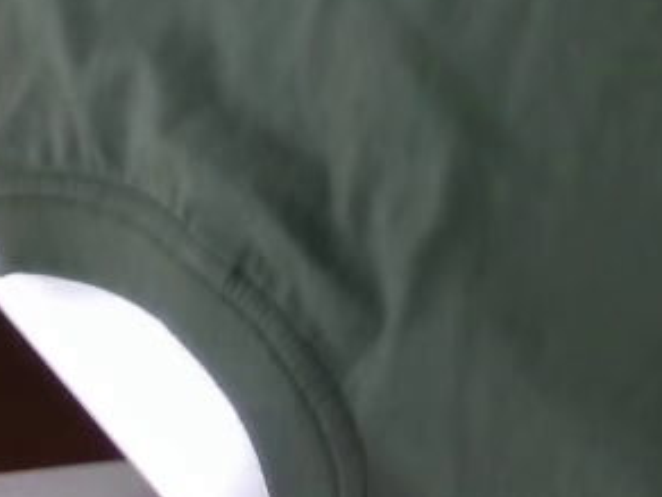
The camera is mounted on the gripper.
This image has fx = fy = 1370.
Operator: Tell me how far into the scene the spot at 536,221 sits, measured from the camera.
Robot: 27.5 cm.
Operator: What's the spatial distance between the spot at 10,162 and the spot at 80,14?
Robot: 4.6 cm.
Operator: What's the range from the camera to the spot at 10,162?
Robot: 38.7 cm.
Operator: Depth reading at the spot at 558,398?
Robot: 26.9 cm.
